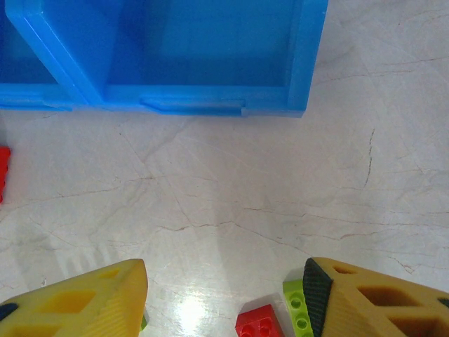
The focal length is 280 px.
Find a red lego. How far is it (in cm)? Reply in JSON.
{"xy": [259, 322], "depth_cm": 22.0}
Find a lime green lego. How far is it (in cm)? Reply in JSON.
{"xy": [293, 293], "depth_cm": 21.3}
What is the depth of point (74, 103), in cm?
20.6
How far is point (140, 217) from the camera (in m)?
0.256
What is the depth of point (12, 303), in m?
0.063
